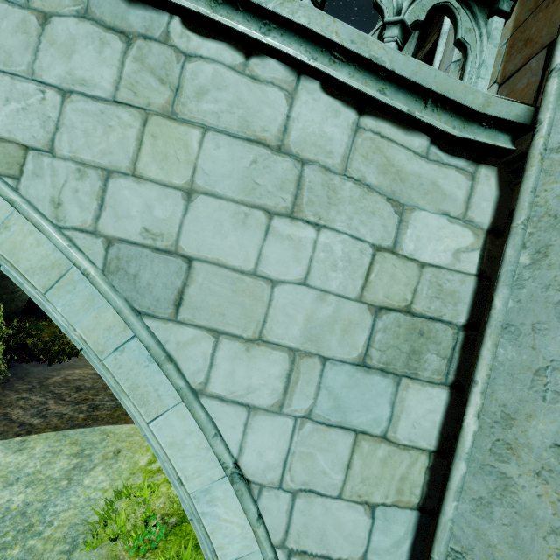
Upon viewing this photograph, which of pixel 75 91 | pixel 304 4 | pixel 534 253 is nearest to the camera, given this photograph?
pixel 534 253

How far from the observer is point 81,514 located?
193 inches

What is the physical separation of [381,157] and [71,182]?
2.02 metres

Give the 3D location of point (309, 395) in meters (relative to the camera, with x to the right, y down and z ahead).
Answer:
(0.19, 0.76, 1.84)

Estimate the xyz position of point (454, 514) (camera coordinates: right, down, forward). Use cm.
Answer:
(93, 125, 150)

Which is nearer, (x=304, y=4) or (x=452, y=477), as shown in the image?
(x=452, y=477)

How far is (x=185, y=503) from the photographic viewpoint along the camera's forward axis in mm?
1876

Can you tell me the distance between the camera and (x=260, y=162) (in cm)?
183

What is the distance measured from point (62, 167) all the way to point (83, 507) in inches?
244

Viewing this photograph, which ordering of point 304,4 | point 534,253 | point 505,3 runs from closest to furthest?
point 534,253, point 304,4, point 505,3

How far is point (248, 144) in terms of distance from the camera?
72.1 inches

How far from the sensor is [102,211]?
1.80 meters

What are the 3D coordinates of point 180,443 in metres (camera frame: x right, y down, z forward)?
(-0.64, 1.05, 1.81)

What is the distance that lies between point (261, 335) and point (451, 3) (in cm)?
282

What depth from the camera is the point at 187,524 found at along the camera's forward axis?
471cm

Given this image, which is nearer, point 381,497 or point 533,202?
point 533,202

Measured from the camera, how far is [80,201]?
1800mm

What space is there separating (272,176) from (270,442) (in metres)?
1.75

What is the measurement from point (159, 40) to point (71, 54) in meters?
0.57

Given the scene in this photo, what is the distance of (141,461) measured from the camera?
6.07 metres

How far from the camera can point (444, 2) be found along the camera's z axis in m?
2.09

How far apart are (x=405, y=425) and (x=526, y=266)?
120cm

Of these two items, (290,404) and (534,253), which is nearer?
(534,253)
